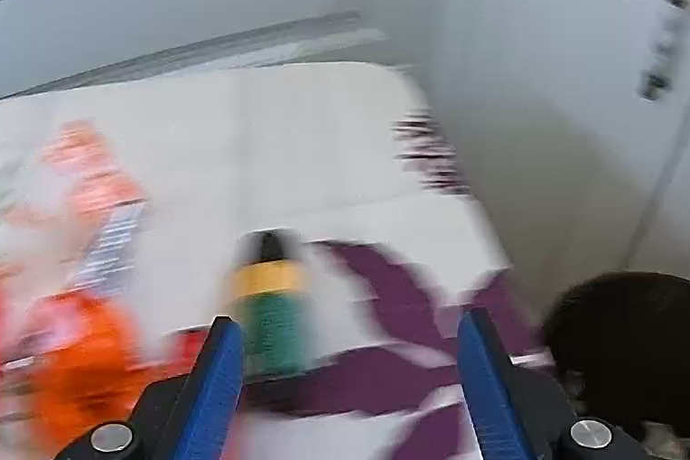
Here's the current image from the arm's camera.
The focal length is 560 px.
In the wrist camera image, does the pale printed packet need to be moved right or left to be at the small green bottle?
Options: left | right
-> right
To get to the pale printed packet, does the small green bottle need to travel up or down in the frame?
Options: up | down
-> up
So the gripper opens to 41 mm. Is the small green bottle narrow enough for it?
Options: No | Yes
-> Yes
